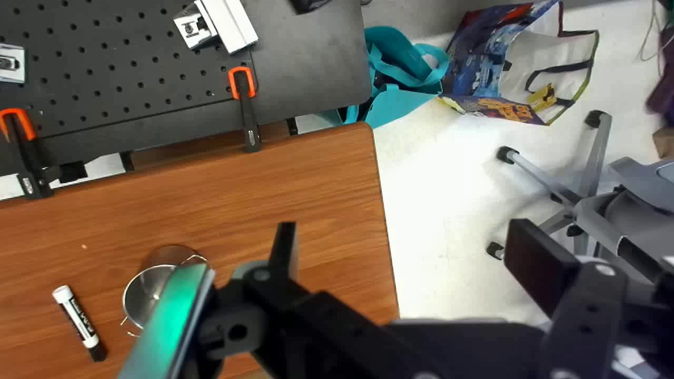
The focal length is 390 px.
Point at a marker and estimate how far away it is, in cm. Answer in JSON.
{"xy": [79, 318], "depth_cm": 50.7}
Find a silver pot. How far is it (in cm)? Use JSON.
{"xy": [141, 298], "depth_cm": 49.8}
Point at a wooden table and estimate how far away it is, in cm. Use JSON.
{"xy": [184, 210], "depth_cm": 51.3}
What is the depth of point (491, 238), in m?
1.539
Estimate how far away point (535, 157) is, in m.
1.474
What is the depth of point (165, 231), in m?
0.515
